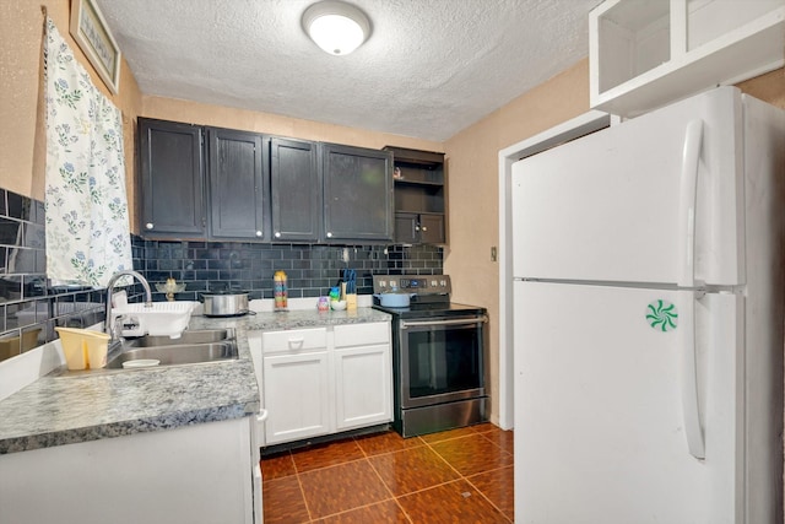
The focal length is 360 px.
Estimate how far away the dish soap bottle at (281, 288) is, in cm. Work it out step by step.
Edge pixels: (280, 270), (280, 311)
Physical size ≈ 31.8 cm
Size in pixels = 311 - 270 = 41 px
Depth = focal length * physical size / size in pixels = 360 * 31.8 / 41 = 279.2 cm
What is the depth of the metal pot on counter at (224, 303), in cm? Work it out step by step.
Edge pixels: (201, 302), (249, 301)
Physical size ≈ 32.6 cm
Size in pixels = sqrt((249 - 201)^2 + (302 - 301)^2) = 48 px
Depth = focal length * physical size / size in pixels = 360 * 32.6 / 48 = 244.5 cm
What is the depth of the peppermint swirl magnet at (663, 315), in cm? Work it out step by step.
Edge pixels: (645, 315), (678, 315)
Physical size ≈ 9.1 cm
Size in pixels = 678 - 645 = 33 px
Depth = focal length * physical size / size in pixels = 360 * 9.1 / 33 = 99.3 cm
